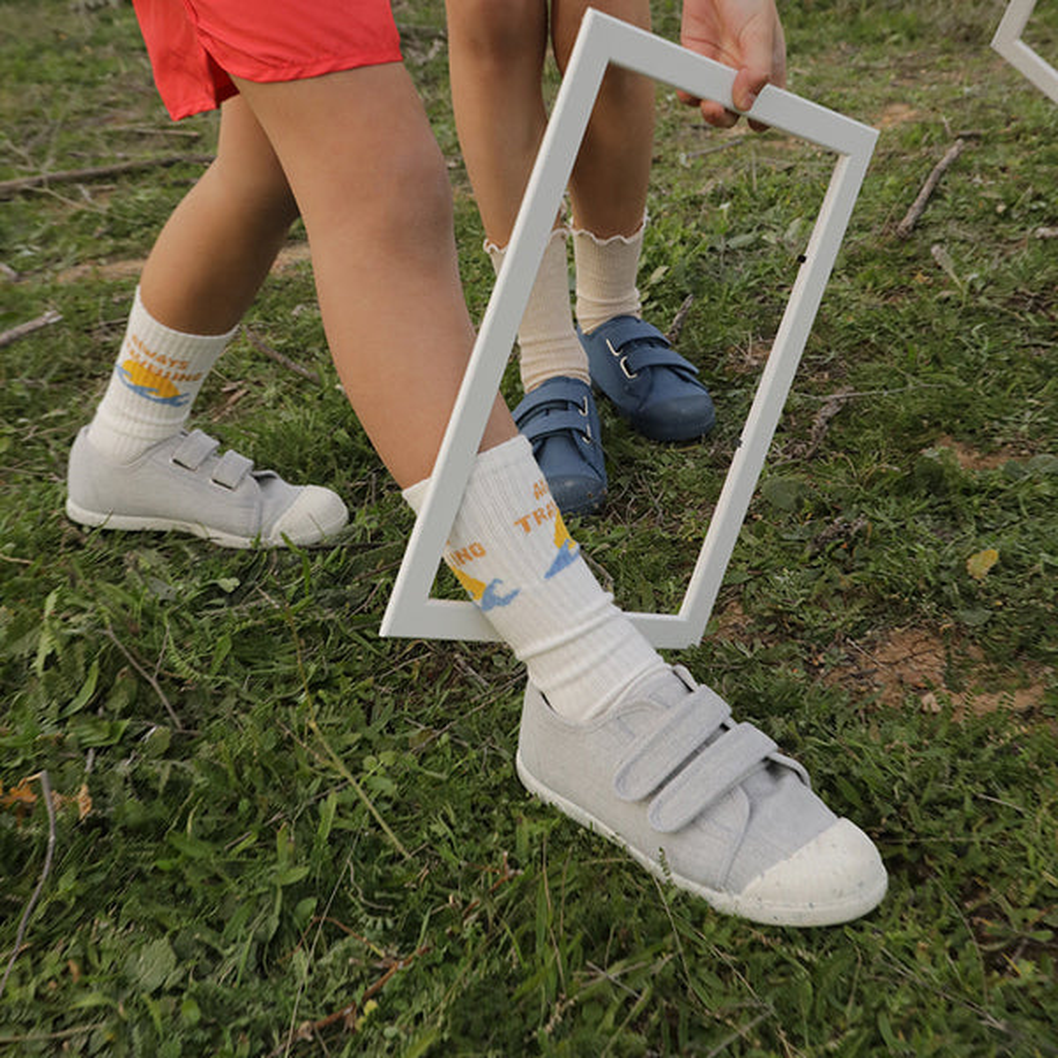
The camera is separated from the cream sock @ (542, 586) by 67 centimeters.
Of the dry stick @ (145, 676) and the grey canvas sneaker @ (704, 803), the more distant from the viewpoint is the dry stick.
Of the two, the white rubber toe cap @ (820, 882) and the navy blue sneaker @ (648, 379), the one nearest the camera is the white rubber toe cap.
